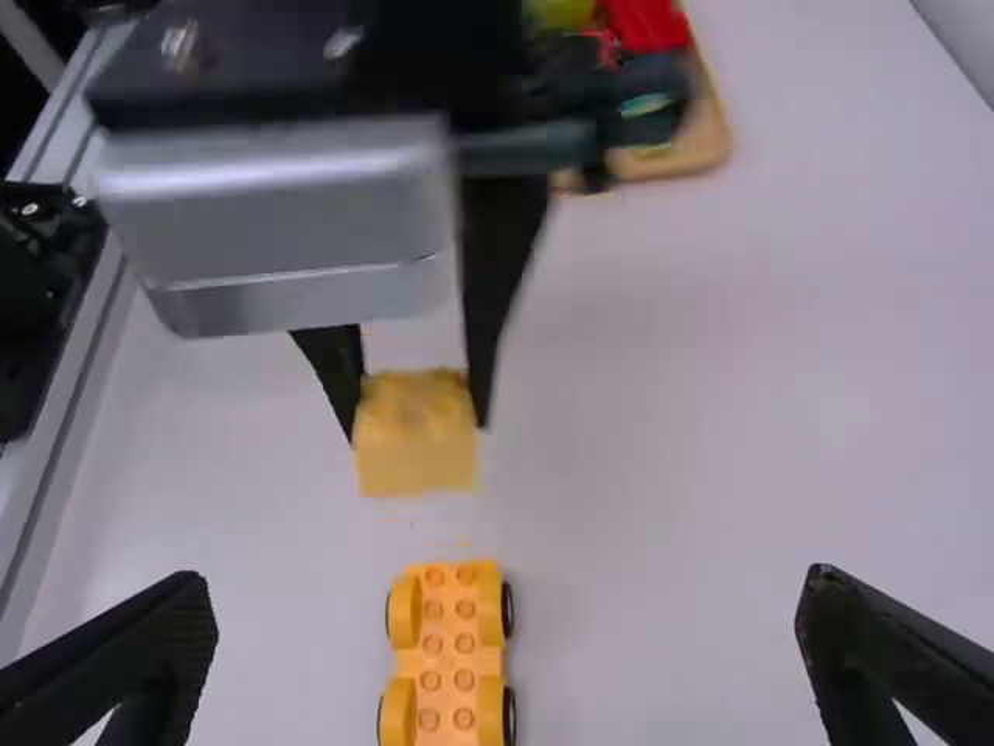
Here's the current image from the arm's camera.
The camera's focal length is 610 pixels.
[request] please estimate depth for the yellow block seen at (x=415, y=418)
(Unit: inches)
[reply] 6.6
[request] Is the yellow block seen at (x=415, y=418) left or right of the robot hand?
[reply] left
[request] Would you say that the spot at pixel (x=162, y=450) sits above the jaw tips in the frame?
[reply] yes
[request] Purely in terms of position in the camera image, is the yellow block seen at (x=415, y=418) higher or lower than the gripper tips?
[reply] higher
